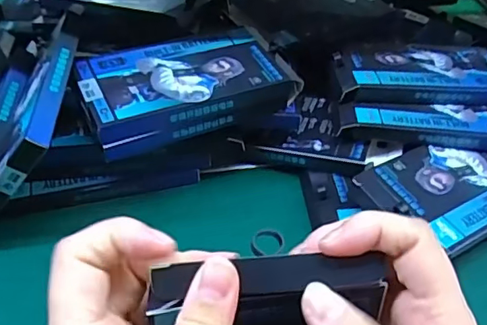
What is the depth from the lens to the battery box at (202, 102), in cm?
45.9
